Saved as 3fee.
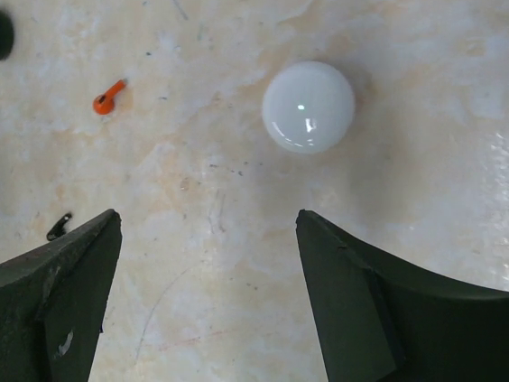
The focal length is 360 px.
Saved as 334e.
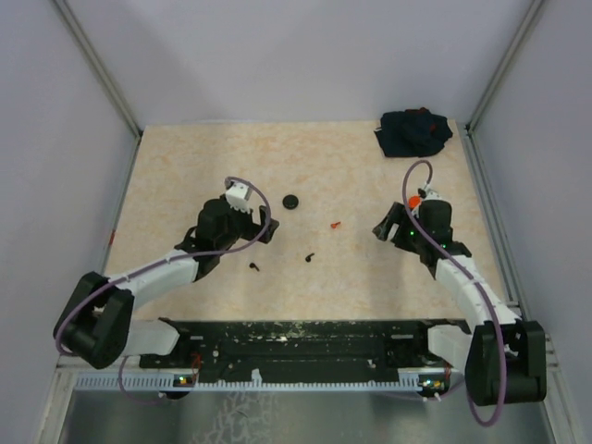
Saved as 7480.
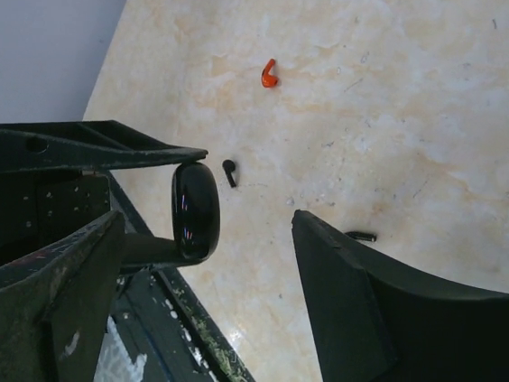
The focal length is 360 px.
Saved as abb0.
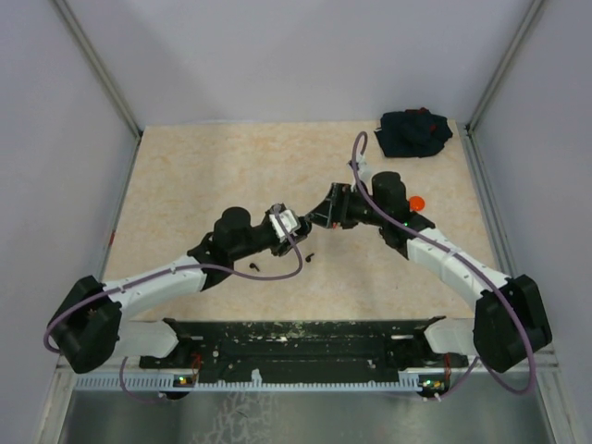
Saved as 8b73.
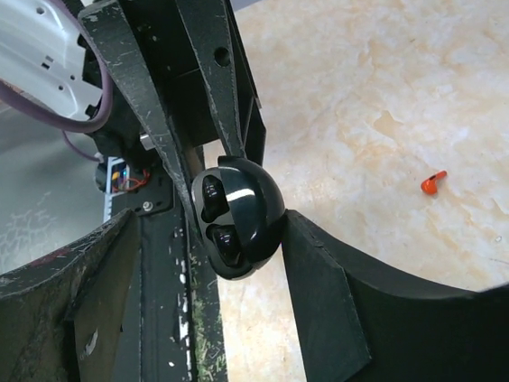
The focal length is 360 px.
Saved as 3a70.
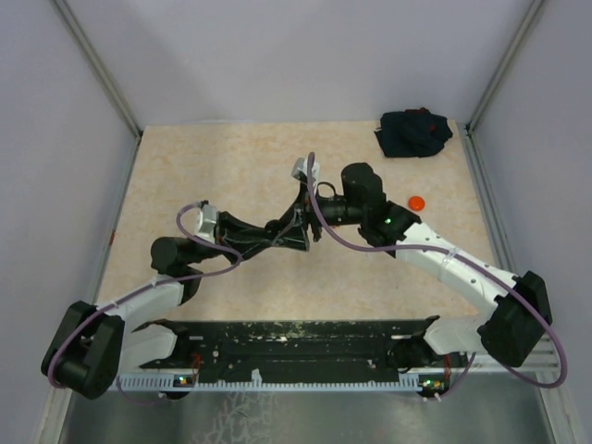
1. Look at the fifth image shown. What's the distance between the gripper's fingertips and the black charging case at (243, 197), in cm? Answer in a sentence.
The fingertips are 2.0 cm from the black charging case at (243, 197).
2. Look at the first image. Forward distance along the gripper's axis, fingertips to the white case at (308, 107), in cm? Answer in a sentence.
It's 6.2 cm.
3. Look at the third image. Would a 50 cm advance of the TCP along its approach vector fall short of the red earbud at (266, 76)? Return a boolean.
false
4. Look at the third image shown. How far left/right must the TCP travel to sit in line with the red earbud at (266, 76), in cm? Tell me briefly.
Best guess: 5.3 cm right.
